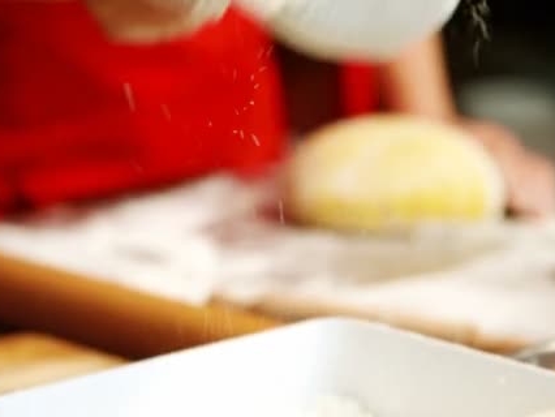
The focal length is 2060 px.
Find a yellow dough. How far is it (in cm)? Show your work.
Pixel: (392, 175)
Endpoints: (291, 175), (502, 180)
Span in pixels = √((502 − 291)² + (180 − 175)²) = 211 px
Real span ≈ 17.2 cm
Depth = focal length × real span ÷ span in pixels = 2060 × 17.2 ÷ 211 = 167.9 cm
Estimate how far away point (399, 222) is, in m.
1.661
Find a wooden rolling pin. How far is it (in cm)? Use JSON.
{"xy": [34, 293], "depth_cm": 144.2}
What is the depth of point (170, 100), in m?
1.891
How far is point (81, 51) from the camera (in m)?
1.899
